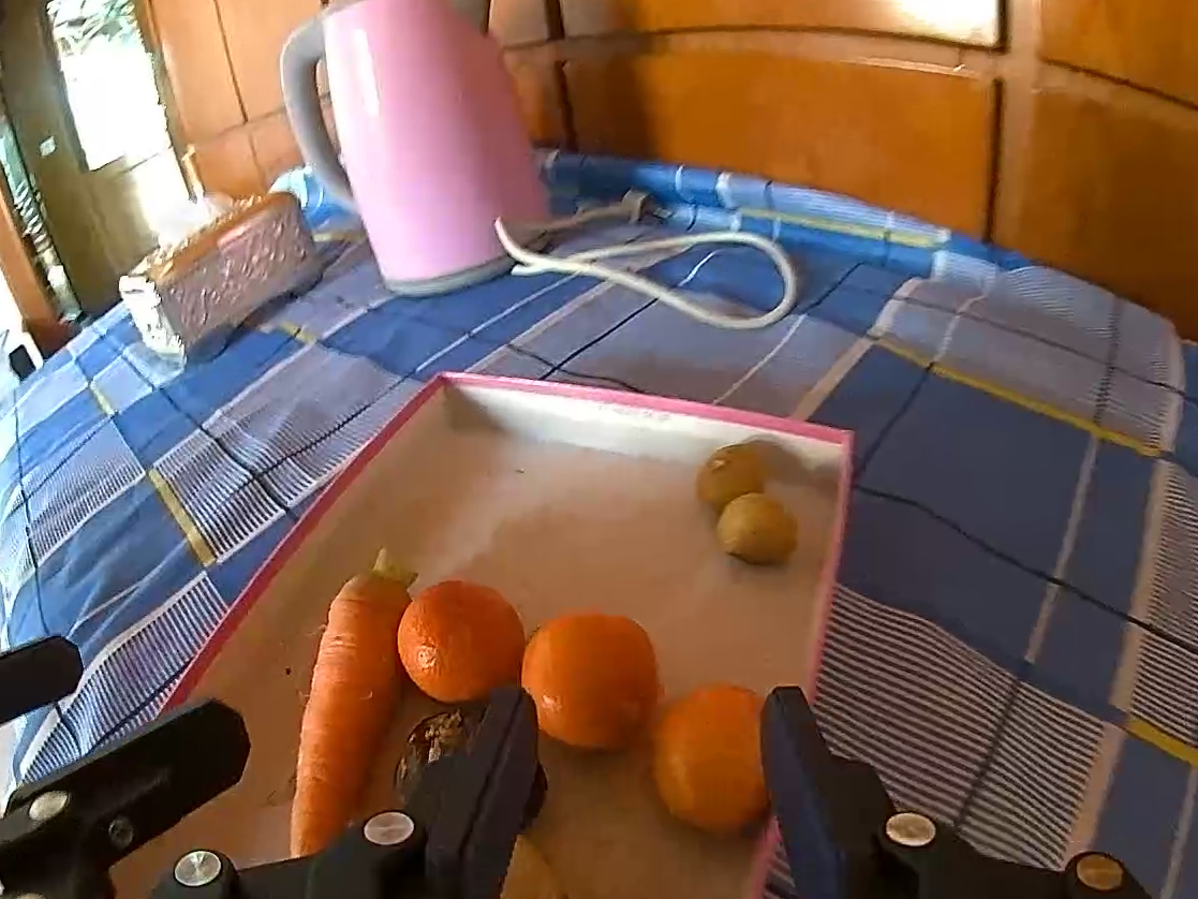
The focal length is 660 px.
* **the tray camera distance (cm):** 27
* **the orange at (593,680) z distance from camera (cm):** 17
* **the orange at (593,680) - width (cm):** 4
